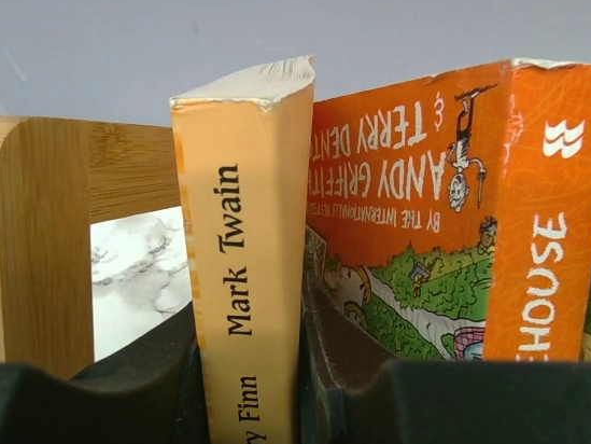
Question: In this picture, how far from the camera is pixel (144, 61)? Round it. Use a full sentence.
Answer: From the viewpoint of this photo, pixel (144, 61) is 38cm away.

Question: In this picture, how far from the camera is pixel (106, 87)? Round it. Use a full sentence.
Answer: From the viewpoint of this photo, pixel (106, 87) is 40cm away.

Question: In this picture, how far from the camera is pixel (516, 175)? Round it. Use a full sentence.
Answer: From the viewpoint of this photo, pixel (516, 175) is 8cm away.

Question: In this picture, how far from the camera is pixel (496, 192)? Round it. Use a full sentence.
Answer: From the viewpoint of this photo, pixel (496, 192) is 8cm away.

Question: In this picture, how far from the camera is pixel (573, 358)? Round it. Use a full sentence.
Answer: From the viewpoint of this photo, pixel (573, 358) is 9cm away.

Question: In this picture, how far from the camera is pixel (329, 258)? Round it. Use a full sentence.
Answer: From the viewpoint of this photo, pixel (329, 258) is 15cm away.

